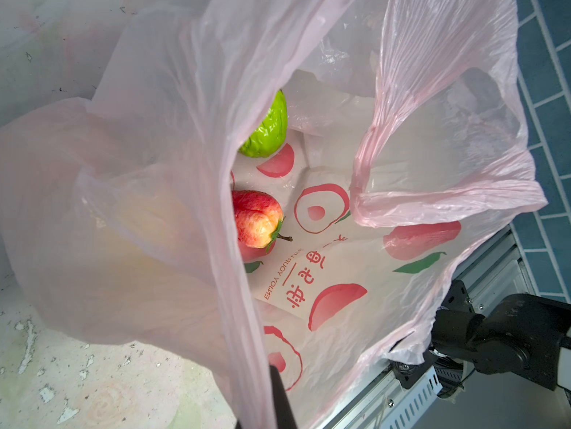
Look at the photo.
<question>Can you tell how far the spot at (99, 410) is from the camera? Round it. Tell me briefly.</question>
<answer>Roughly 20 centimetres.</answer>
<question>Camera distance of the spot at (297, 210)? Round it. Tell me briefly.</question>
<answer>Close to 29 centimetres.</answer>
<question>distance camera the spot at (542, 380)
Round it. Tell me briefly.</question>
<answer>About 27 centimetres.</answer>
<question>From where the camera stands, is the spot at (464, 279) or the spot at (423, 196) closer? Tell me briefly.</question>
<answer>That would be the spot at (423, 196).</answer>
